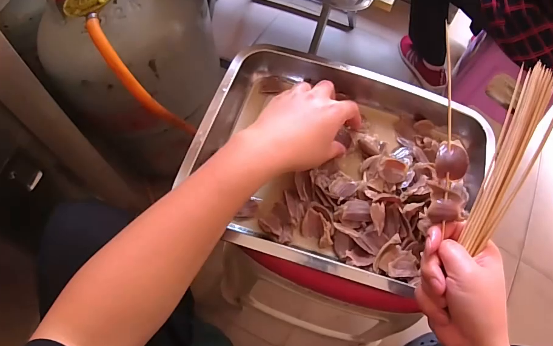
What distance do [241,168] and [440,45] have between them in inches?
38.21

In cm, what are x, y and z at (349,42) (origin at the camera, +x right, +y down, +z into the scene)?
(24.6, -45.9, 122.1)

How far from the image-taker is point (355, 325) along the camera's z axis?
0.812 m

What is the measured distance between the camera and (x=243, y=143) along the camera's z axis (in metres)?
0.340

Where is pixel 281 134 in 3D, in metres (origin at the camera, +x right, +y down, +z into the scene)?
(0.004, -0.037, 0.354)

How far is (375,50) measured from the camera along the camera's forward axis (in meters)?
1.174

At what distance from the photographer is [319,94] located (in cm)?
40.0

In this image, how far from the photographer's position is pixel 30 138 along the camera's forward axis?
0.453 metres

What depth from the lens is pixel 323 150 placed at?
38.2 centimetres

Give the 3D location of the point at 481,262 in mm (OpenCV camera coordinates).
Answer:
(174, 70, 274)

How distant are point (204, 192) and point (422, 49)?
3.280ft

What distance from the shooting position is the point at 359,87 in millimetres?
503

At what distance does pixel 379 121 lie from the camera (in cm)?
48.7

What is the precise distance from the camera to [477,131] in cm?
44.2
